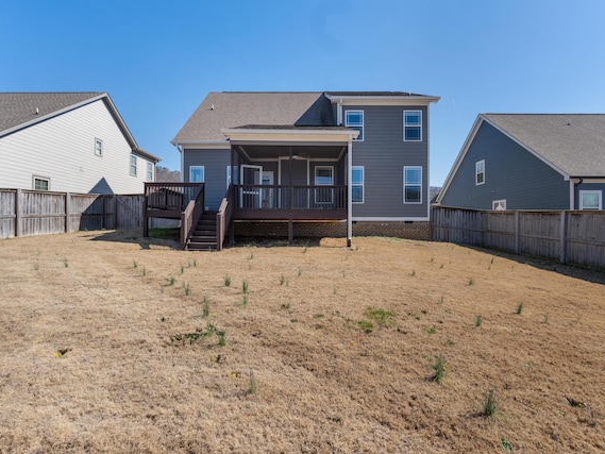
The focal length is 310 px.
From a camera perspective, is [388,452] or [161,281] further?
[161,281]

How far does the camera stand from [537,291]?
6.02 metres

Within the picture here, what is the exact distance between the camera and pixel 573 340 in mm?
3888

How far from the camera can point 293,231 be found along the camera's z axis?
13601 millimetres

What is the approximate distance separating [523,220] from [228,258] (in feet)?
35.1

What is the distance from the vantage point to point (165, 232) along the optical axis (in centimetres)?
1296

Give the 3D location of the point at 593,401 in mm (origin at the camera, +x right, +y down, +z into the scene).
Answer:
(2611, 1562, 2785)

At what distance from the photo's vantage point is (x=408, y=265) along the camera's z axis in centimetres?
815

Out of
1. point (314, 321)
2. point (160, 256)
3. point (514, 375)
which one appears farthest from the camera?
point (160, 256)

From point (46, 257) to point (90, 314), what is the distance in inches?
189

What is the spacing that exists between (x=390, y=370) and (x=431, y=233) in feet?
40.9

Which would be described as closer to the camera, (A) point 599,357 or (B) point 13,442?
(B) point 13,442

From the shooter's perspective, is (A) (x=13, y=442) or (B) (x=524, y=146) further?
(B) (x=524, y=146)

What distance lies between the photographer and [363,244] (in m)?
11.8

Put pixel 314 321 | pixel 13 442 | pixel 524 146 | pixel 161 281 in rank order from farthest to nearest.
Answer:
pixel 524 146
pixel 161 281
pixel 314 321
pixel 13 442

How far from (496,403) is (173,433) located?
2604mm

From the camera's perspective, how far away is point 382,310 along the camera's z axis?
4.56 meters

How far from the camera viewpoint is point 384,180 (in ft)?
47.6

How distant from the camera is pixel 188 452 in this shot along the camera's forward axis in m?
2.09

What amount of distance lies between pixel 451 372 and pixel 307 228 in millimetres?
10600

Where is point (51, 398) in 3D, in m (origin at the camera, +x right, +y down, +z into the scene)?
(-2.09, 1.42, 2.57)

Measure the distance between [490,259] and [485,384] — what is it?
8.07m

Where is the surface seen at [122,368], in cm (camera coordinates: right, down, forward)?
(-175, 138, 302)
